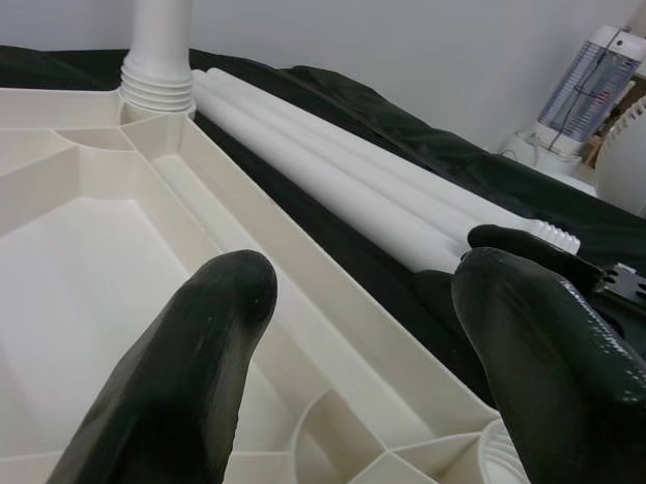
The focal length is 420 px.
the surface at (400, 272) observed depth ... 12 in.
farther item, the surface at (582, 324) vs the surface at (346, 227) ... The surface at (346, 227).
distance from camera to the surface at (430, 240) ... 12 in.
